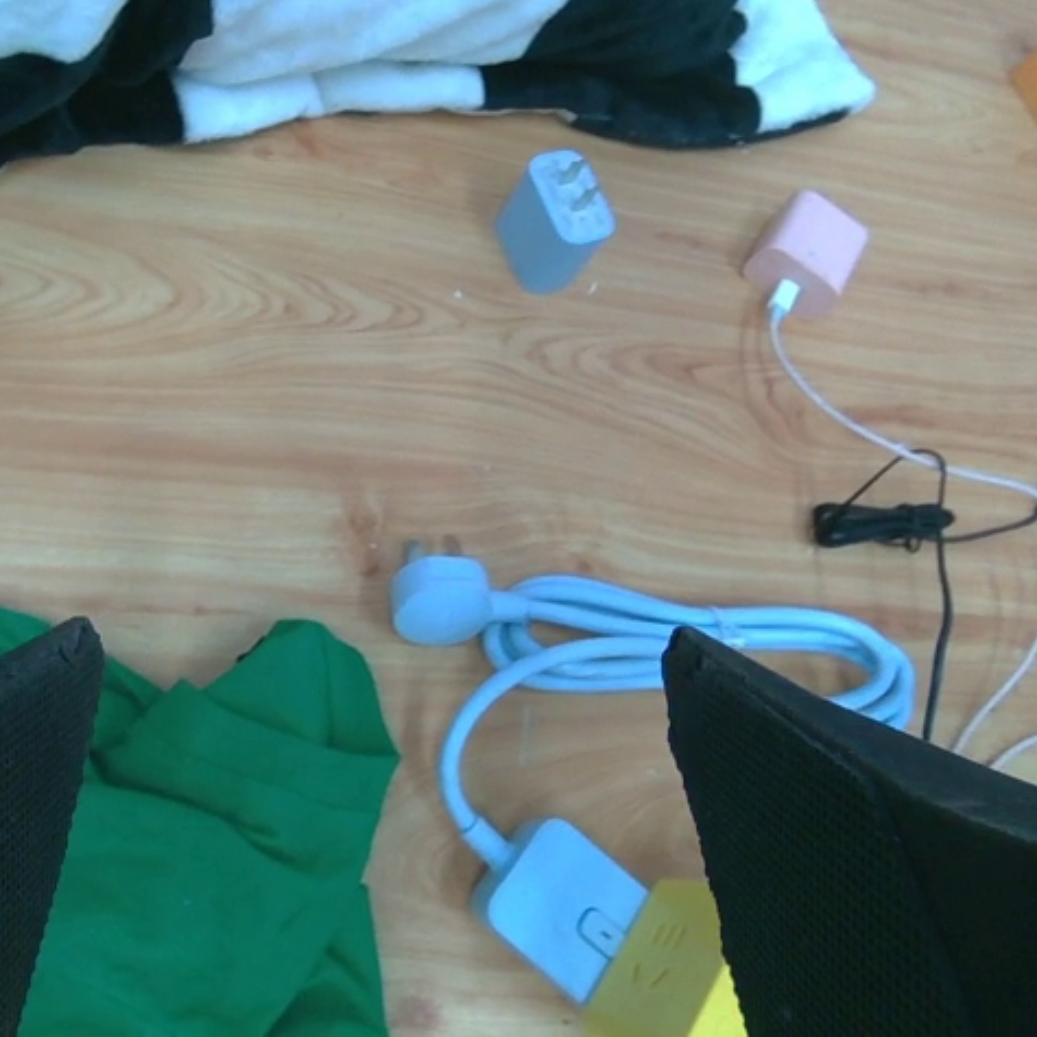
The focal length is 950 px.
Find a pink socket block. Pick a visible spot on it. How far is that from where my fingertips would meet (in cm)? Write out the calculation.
Where the fingertips would meet: pixel (376, 640), depth ≈ 14.9 cm
Pink socket block: pixel (811, 245), depth ≈ 42.2 cm
Forward = object depth - fingertip depth = 42.2 - 14.9 = 27.3 cm
Right of the fingertips ≈ 19.4 cm
Down from the fingertips ≈ -14.3 cm
Distance = sqrt(forward^2 + right^2 + down^2) = sqrt(27.3^2 + 19.4^2 + (-14.3)^2) = 36.4 cm
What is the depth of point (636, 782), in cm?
36.2
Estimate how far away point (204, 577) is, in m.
0.345
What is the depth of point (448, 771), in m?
0.323
